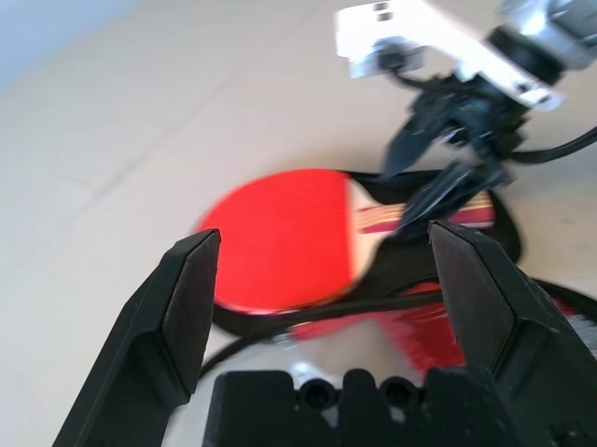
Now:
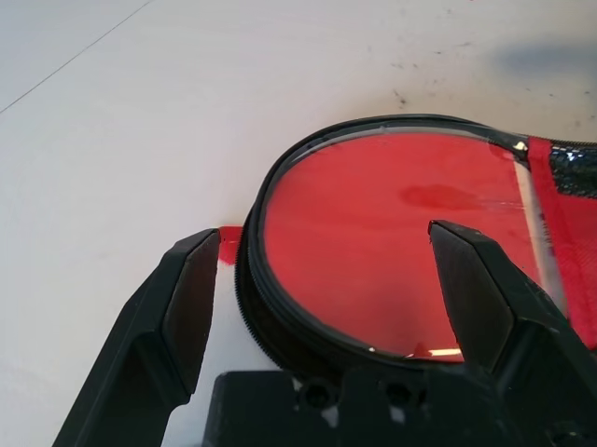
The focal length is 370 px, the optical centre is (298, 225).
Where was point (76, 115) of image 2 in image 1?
[225, 144]
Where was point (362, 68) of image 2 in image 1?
hidden
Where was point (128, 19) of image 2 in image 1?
[255, 65]
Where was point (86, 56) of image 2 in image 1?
[226, 96]
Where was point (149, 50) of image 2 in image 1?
[276, 92]
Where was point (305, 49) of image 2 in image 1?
[406, 93]
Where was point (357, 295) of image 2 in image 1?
hidden
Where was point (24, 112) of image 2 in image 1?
[186, 140]
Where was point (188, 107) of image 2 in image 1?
[313, 140]
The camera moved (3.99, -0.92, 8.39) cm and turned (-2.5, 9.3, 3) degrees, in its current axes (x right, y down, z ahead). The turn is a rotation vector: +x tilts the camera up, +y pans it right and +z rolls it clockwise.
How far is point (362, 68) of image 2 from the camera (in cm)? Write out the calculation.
In image 1: hidden, so can't triangulate
Depth by eye ≈ 31.8 cm
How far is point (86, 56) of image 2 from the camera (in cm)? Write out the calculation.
In image 1: (226, 96)
Lens distortion: small
Without the rotation = (226, 96) rotated by (2.5, -9.3, -3) degrees = (152, 77)
Parallax in x = 152 - 86 = 66 px
Pixels from centre = 152 - 298 = -146 px
Depth = (focal length · move right - pixels from centre · move ahead) / parallax = (370 · 3.99 - (-146) · 8.39) / 66 = (1476.3 - (-1224.94)) / 66 = 2701.24 / 66 = 40.9 cm
